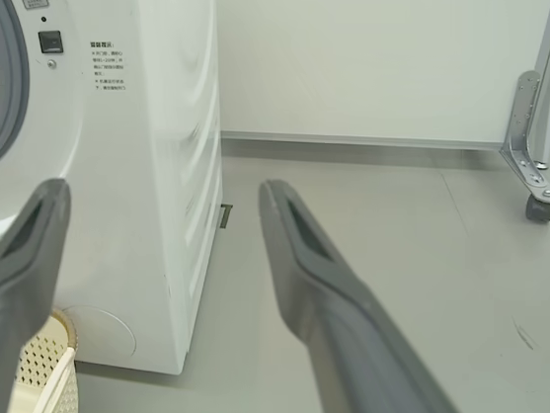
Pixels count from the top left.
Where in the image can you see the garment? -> I can't tell, because I don't see any garment.
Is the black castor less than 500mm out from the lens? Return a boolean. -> False
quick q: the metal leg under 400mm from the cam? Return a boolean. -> False
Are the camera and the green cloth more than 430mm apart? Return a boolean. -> This image doesn't seem to have a green cloth in it.
